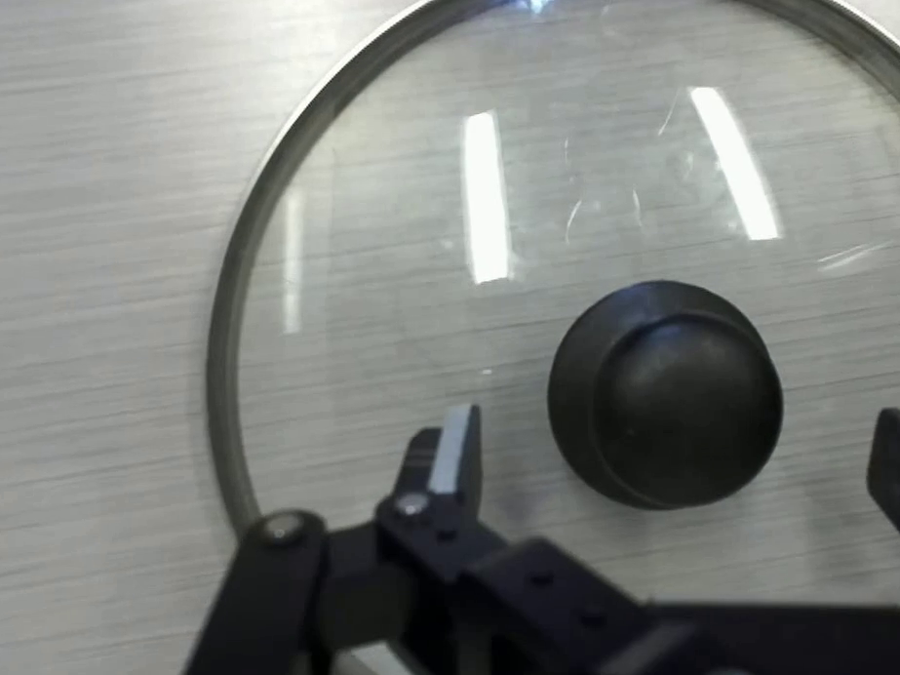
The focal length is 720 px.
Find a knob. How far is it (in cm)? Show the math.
Pixel: (684, 401)
Opposite edges: (548, 410), (779, 379)
Size in the image = √((779 - 548)² + (410 - 379)²) = 233 px
Real size ≈ 5.8 cm
Depth = focal length × real size / size in the image = 720 × 5.8 / 233 = 17.9 cm
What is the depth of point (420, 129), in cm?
21.2
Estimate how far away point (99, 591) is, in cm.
21.3
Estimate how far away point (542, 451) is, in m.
0.221
